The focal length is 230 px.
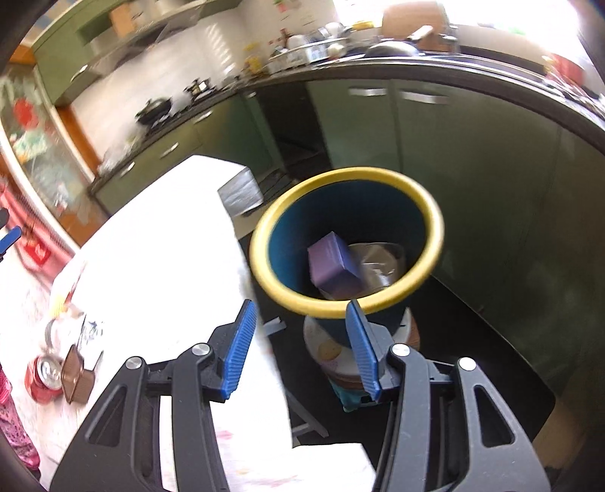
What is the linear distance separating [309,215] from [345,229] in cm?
6.9

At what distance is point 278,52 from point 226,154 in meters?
0.81

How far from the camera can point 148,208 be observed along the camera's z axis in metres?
0.41

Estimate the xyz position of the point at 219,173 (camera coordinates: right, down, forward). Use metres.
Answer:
(-0.193, -0.177, 0.511)

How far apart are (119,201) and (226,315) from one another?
168.4cm

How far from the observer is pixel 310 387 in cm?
71.3

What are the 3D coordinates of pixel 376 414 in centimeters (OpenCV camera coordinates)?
(24.4, 53.5, 57.9)

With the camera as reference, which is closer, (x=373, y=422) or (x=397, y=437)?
(x=397, y=437)

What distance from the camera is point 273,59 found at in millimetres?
1118

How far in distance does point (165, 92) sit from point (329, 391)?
2294mm

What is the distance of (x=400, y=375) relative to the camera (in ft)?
0.22

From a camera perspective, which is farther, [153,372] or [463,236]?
[463,236]

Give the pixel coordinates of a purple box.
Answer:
(332,265)

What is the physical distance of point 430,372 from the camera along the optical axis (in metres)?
0.07

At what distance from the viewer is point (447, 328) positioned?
0.66 metres

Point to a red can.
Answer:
(44, 377)

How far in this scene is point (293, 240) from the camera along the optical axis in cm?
35.6

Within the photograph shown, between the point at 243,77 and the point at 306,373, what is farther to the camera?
the point at 243,77

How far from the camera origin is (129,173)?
1.22 metres
